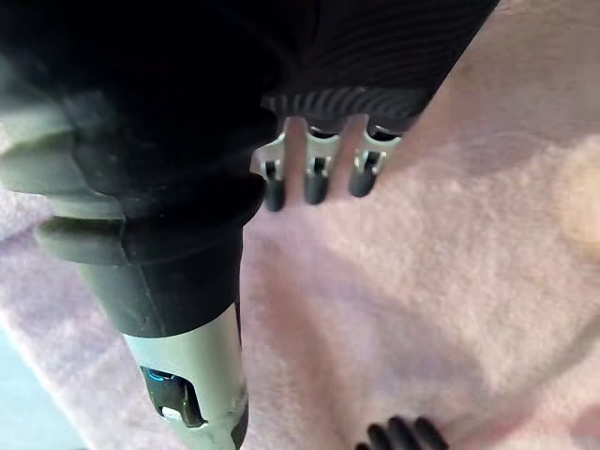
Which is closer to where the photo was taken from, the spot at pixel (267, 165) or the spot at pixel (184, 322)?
The spot at pixel (184, 322), by the look of it.
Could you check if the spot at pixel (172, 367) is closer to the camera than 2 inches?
No.
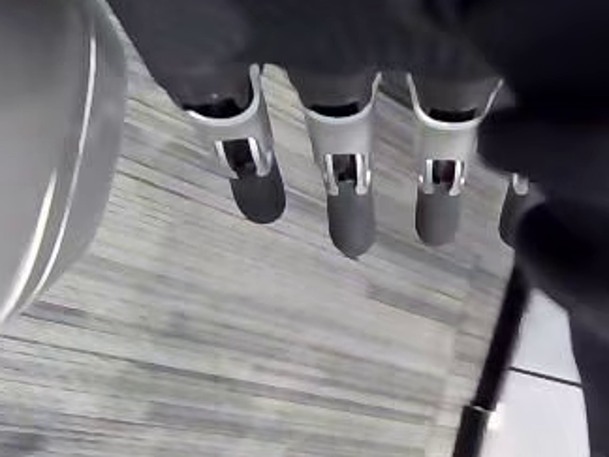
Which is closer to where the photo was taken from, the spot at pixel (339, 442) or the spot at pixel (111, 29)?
The spot at pixel (111, 29), by the look of it.
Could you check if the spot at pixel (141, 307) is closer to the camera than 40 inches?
Yes.
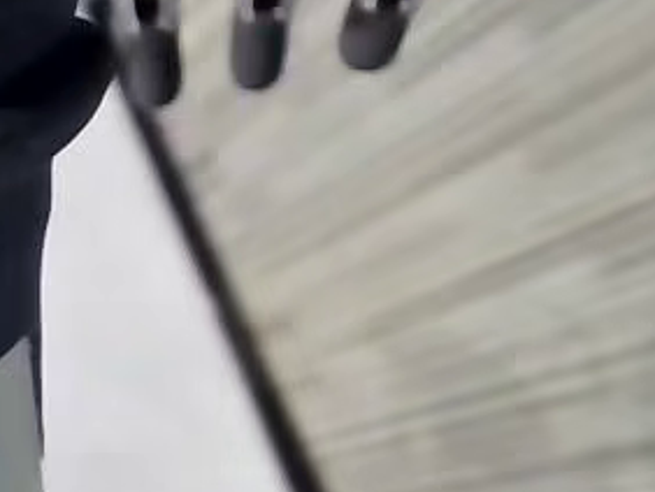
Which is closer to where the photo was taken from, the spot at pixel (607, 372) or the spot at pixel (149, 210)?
The spot at pixel (607, 372), by the look of it.
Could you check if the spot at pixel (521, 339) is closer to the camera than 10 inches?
No.
